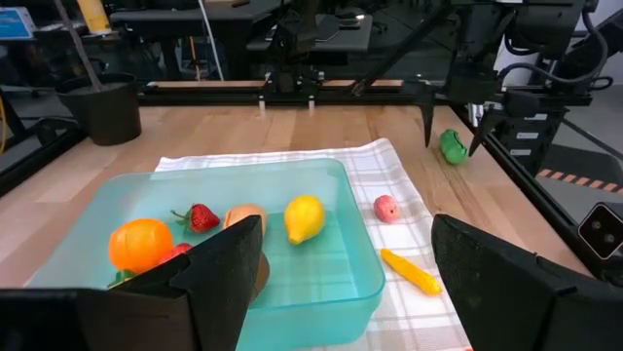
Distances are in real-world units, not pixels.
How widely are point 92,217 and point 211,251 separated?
285mm

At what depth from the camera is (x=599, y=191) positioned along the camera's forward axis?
5.862 ft

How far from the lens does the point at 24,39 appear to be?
5.619 ft

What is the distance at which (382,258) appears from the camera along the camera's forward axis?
1.070ft

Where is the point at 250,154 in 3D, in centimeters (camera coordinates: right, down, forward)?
(-10.4, -4.0, 51.6)

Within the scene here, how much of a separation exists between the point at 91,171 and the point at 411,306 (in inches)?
19.36

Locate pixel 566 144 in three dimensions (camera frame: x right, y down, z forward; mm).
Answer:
(1828, -248, 2266)

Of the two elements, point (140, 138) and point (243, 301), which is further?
point (140, 138)

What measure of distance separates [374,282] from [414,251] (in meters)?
0.106

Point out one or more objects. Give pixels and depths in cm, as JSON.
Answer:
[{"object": "green pod", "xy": [453, 146], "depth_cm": 47.8}]

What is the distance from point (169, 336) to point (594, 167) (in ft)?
8.767

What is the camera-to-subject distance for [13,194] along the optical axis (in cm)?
43.3

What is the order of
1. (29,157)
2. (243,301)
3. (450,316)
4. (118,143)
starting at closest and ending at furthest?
(243,301) → (450,316) → (29,157) → (118,143)

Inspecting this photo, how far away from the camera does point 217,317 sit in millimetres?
80

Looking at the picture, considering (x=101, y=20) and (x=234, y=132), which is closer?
(x=234, y=132)

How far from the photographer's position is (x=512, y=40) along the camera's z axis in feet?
1.330

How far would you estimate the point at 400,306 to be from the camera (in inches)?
10.99

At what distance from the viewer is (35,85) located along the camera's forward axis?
314.1cm
